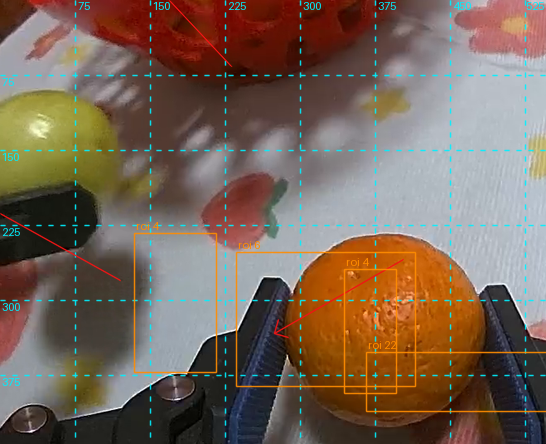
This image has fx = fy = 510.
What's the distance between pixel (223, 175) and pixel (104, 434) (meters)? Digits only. 0.144
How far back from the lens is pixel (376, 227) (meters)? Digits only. 0.167
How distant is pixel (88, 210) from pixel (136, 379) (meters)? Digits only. 0.068
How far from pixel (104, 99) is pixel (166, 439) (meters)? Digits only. 0.257
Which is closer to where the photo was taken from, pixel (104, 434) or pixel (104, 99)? pixel (104, 434)
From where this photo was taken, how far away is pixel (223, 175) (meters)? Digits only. 0.211
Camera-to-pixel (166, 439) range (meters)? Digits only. 0.072
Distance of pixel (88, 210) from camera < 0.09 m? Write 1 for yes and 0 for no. 0
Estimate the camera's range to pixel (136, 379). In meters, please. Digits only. 0.170
